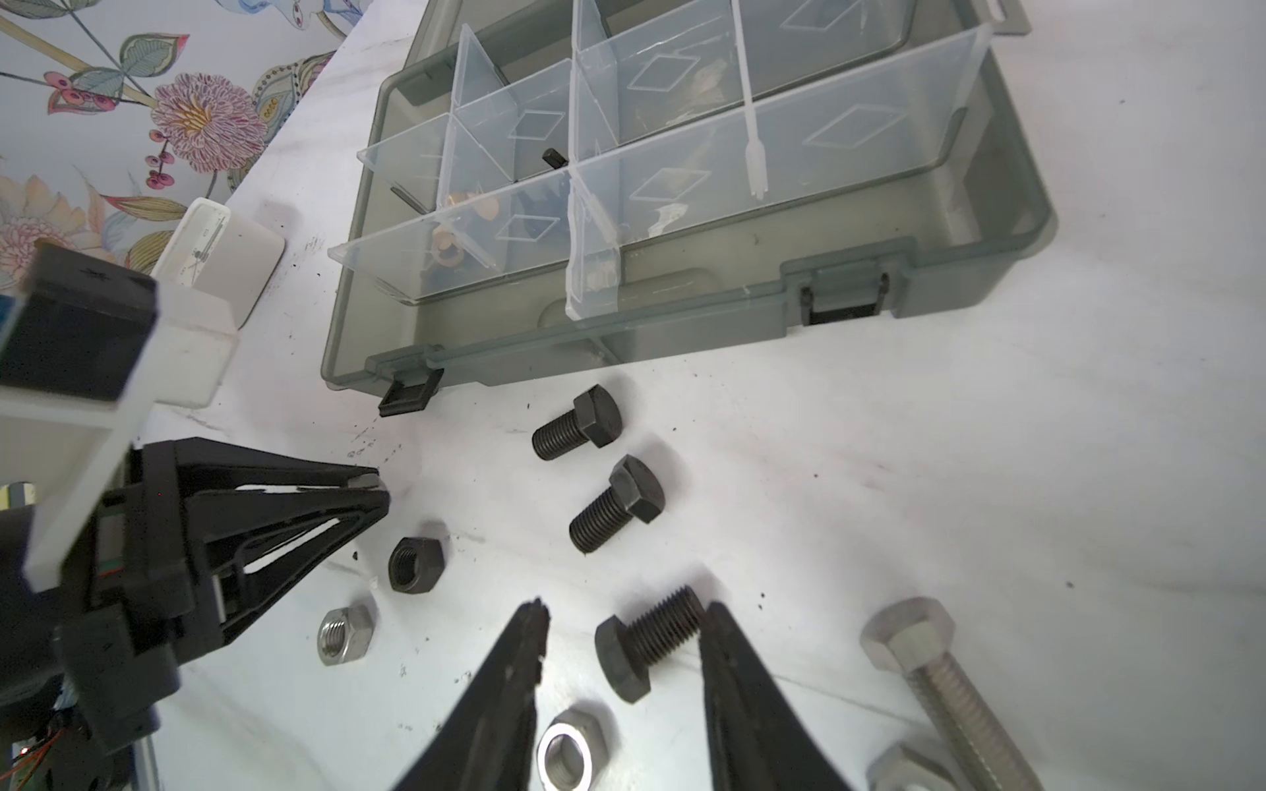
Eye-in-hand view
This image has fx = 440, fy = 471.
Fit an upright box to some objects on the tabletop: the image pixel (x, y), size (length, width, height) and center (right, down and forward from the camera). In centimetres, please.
black hex bolt: [633, 490], [4.3, 2.2, 2.4], [-0.5, 4.7, 18.6] cm
black hex bolt: [595, 416], [4.2, 2.1, 2.4], [-2.5, 1.6, 20.2] cm

